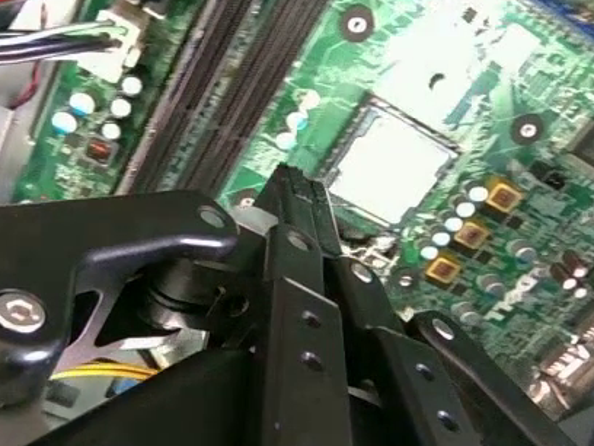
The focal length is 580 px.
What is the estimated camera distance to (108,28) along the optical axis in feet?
0.538

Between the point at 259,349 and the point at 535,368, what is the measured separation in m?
0.227

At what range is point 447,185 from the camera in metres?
0.227

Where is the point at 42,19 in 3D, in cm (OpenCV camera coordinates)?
(-8.2, -6.6, 18.2)

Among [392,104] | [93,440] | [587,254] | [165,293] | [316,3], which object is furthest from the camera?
[587,254]

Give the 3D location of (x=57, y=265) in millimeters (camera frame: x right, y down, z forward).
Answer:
(-34, 6, 80)

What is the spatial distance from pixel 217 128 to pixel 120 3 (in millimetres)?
52

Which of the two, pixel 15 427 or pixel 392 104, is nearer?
pixel 15 427

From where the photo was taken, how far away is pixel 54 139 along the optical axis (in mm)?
205

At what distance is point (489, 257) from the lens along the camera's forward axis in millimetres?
245

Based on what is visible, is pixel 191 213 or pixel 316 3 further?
pixel 316 3

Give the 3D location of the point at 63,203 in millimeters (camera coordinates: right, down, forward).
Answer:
(-39, -3, 93)

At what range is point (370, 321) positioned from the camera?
0.111m

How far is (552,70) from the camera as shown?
8.24 inches

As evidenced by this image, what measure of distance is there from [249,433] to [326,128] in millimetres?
156

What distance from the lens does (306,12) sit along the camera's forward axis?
19.0 cm

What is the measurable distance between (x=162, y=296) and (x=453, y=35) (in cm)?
14.4

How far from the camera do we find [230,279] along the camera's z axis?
0.109 meters

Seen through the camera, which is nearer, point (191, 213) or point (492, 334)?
point (191, 213)

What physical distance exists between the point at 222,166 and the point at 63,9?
76mm

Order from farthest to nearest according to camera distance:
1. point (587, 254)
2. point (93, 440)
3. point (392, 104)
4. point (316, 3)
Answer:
point (587, 254), point (392, 104), point (316, 3), point (93, 440)

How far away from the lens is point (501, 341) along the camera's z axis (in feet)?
0.878

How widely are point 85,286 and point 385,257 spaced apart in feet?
0.542
